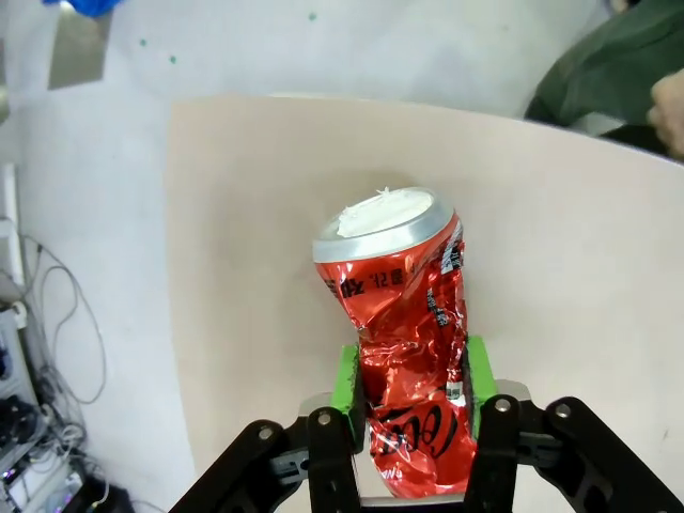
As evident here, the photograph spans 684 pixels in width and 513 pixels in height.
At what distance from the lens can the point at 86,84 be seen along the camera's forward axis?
0.93m

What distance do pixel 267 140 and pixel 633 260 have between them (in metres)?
0.18

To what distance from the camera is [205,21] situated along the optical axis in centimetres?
85.6

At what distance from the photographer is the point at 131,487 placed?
1.37 meters

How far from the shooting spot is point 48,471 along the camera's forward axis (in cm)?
122.7

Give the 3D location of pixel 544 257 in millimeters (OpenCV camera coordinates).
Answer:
(91, -2, 159)

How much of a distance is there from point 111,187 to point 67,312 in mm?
523

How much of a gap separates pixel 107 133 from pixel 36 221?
0.47 meters

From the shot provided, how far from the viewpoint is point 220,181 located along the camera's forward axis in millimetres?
163

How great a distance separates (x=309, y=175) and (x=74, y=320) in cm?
139.5

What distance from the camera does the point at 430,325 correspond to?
13.4 centimetres

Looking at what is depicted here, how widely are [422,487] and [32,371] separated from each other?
6.005ft

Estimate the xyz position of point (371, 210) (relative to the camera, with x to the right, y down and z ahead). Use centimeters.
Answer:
(1.0, -1.8, 13.4)

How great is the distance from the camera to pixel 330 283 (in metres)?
0.13

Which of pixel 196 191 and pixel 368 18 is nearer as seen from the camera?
pixel 196 191

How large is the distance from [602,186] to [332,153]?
0.12m

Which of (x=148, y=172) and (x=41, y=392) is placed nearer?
(x=148, y=172)

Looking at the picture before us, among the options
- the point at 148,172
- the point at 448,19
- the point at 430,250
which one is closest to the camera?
the point at 430,250

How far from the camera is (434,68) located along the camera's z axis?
33.09 inches

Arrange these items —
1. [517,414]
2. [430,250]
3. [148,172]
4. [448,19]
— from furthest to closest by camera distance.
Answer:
[148,172] > [448,19] > [430,250] > [517,414]

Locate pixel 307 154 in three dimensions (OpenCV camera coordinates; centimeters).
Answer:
(-1.5, -4.5, 15.6)

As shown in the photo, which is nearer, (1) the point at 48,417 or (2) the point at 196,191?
(2) the point at 196,191

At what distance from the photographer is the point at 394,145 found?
6.00 inches
